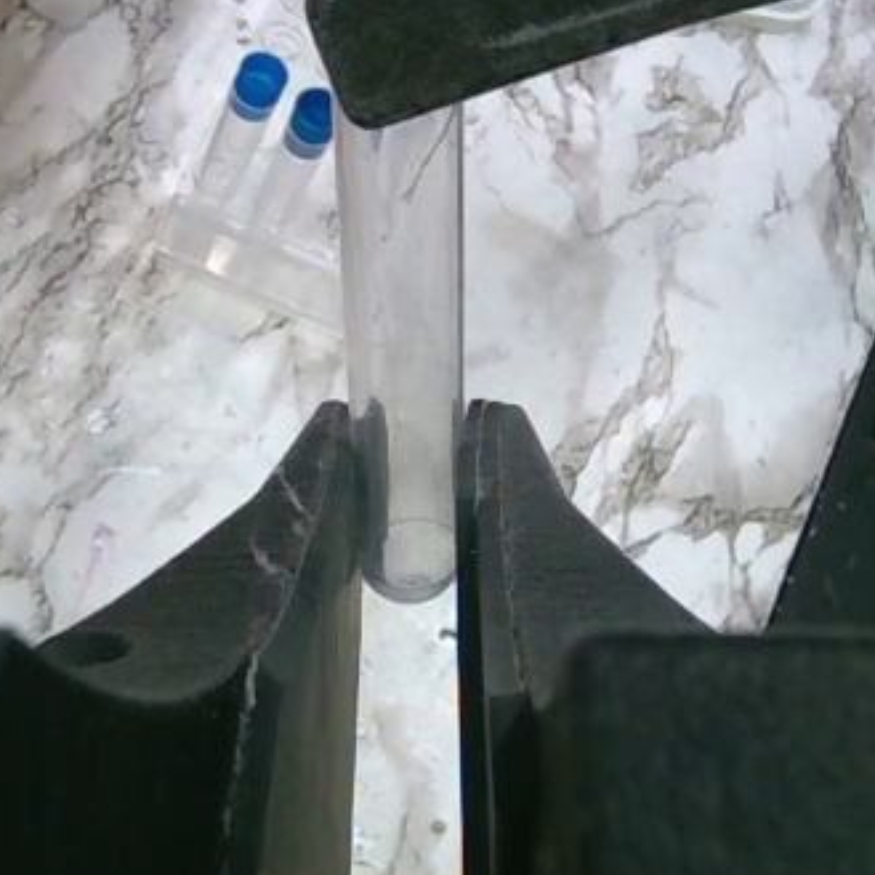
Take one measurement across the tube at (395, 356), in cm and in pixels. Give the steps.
True size ≈ 1.2 cm
Edge pixels: (347, 356), (461, 356)
Size in pixels = 461 - 347 = 114 px
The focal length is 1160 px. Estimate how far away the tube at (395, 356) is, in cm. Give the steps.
Depth = focal length × true size / size in pixels = 1160 × 1.2 / 114 = 12.2 cm
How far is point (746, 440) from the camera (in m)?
0.416
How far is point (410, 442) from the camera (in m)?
0.123
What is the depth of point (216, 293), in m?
0.360
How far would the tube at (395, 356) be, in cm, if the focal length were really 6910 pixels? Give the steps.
Depth = focal length × true size / size in pixels = 6910 × 1.2 / 114 = 72.7 cm
